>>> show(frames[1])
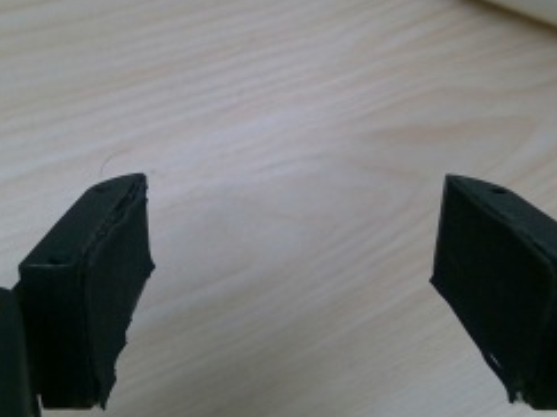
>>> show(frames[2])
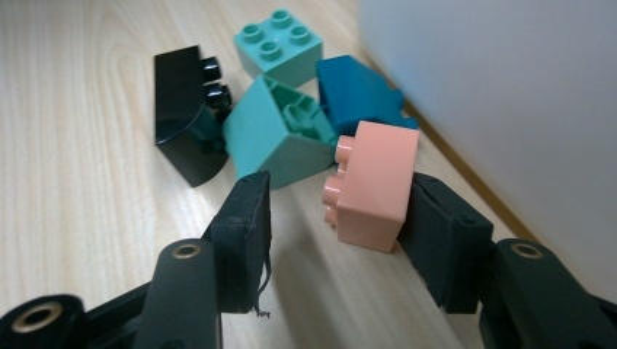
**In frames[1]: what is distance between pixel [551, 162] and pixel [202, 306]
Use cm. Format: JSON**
{"estimate_cm": 14}

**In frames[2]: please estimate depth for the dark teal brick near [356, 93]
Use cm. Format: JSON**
{"estimate_cm": 10}

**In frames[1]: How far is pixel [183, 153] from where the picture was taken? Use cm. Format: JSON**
{"estimate_cm": 17}

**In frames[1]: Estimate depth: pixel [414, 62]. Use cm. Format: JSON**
{"estimate_cm": 20}

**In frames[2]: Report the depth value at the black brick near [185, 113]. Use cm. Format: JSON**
{"estimate_cm": 11}

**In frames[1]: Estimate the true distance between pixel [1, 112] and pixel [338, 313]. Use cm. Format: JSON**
{"estimate_cm": 14}

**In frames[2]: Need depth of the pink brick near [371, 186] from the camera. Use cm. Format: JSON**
{"estimate_cm": 8}

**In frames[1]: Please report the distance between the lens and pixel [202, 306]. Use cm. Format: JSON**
{"estimate_cm": 15}

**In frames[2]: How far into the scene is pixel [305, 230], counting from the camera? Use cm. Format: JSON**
{"estimate_cm": 12}

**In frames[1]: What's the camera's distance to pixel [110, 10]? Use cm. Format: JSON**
{"estimate_cm": 20}

